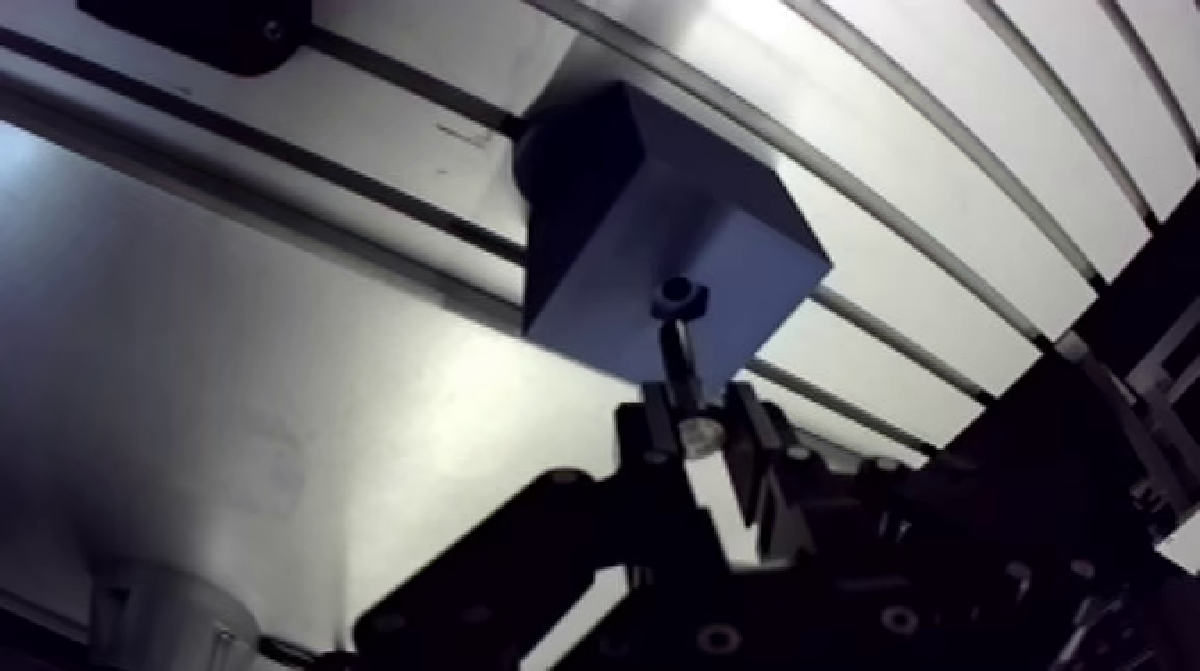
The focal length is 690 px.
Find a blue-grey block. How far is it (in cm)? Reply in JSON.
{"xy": [659, 206], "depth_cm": 19.4}
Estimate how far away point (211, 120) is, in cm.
24.0
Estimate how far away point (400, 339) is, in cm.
29.8
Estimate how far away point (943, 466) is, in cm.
196.3
